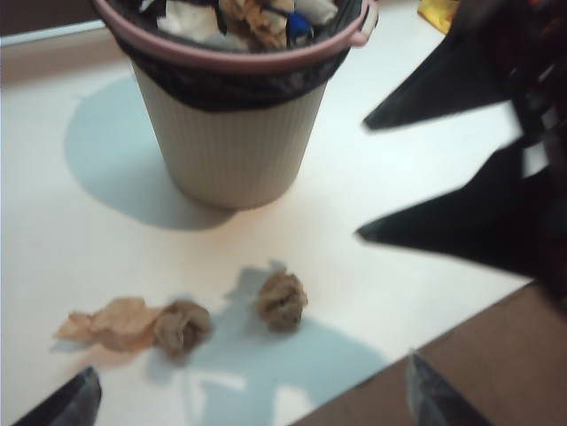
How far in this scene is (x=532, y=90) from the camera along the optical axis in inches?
6.45

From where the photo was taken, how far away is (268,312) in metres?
0.44

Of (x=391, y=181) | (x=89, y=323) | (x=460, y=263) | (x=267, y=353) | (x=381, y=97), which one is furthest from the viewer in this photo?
(x=381, y=97)

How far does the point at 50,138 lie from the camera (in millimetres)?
565

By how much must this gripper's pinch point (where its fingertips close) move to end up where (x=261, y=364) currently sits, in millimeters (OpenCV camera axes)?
(-22, 123, 339)

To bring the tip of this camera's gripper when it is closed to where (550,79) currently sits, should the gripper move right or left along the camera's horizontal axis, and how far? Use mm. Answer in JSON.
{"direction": "right", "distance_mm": 110}

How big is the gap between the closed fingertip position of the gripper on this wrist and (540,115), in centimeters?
15.1

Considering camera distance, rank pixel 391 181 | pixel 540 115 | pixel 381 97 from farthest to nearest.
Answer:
pixel 381 97 → pixel 391 181 → pixel 540 115

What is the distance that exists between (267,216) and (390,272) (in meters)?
0.17

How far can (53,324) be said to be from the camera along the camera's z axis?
43.1 centimetres

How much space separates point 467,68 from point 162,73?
23.4cm

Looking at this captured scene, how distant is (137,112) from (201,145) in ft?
0.82

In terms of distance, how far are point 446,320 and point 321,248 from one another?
0.569ft

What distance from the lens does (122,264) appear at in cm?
47.7

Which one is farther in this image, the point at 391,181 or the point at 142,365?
the point at 391,181

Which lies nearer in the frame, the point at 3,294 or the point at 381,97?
the point at 3,294

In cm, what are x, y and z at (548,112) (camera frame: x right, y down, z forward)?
(10.2, -4.0, 16.0)

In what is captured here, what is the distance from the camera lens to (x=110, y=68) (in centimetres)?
65.6

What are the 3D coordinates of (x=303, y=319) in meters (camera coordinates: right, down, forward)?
(0.014, 0.122, 0.466)

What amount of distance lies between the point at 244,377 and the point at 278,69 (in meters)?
0.31

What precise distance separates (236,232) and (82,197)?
7.95 inches

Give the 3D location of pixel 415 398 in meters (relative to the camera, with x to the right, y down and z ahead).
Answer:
(0.026, 0.038, 0.083)

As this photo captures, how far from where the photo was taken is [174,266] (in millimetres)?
483

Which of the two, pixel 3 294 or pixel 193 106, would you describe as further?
pixel 3 294

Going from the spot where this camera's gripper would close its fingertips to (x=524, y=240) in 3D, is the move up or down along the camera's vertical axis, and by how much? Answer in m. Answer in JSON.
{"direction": "up", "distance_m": 0.028}

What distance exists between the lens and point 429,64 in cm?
21.2

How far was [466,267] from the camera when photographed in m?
0.53
